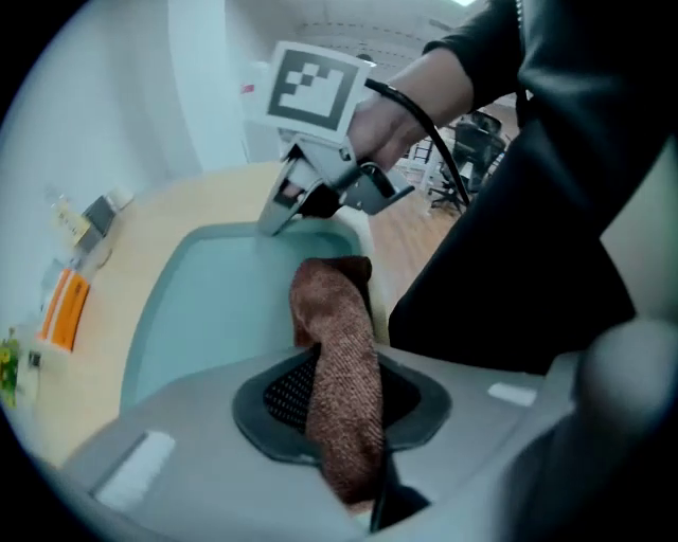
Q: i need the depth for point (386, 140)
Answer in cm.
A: 11.0 cm
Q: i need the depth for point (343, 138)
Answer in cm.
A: 9.3 cm
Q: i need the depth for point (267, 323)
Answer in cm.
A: 13.3 cm
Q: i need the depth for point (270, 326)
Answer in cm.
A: 13.2 cm
